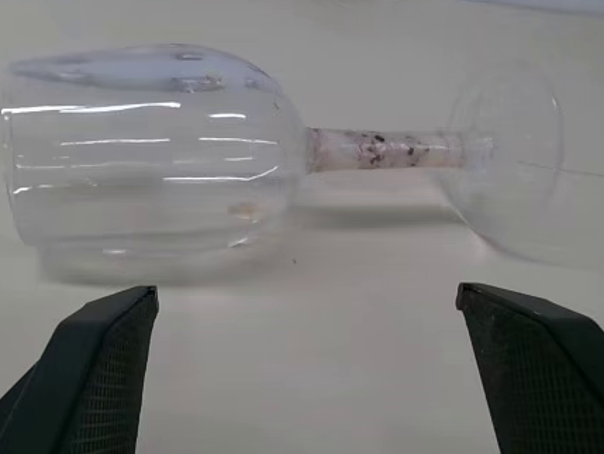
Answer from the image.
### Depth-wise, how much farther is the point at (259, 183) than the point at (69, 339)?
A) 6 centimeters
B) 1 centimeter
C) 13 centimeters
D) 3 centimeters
C)

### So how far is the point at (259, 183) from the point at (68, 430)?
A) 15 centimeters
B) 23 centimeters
A)

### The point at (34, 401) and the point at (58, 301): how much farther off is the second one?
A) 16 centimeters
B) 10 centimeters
B)

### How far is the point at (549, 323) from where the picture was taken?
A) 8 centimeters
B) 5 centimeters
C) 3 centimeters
A)

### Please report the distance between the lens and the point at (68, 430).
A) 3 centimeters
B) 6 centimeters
B)

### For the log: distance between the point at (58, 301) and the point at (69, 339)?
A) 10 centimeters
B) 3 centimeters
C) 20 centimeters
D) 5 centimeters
A)

